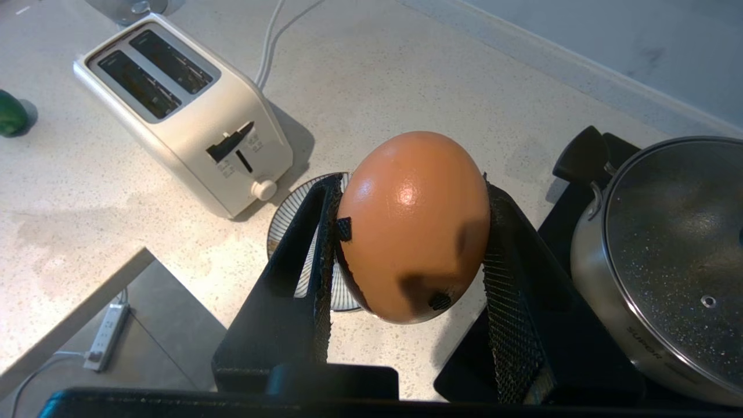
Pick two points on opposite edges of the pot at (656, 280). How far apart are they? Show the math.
Real size ≈ 23.2 cm
Edge pixels: (656, 144), (656, 380)
Apparent size = 380 − 144 = 236 px
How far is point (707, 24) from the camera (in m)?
0.424
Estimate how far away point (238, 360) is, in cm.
6.7
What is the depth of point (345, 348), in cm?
42.6
